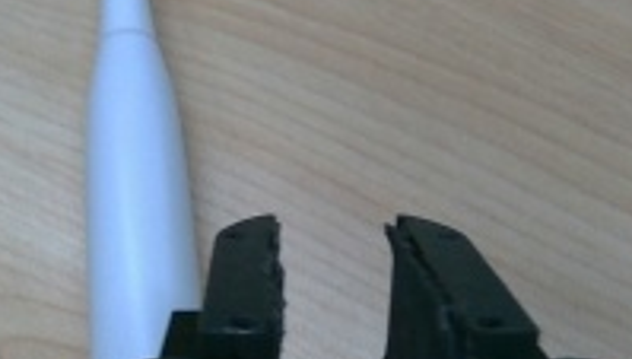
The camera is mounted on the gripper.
relative depth the spot at pixel 389,163 wrt the spot at pixel 160,239 = 1.3 inches
depth of the spot at pixel 198,122 = 7.4 inches
the spot at pixel 630,223 observed depth = 7.0 inches
the spot at pixel 71,55 distance to camera = 7.8 inches
d(the spot at pixel 630,223, the spot at pixel 335,23) = 3.8 inches
depth of the spot at pixel 7,169 = 7.1 inches
distance camera to the spot at pixel 335,23 = 8.1 inches
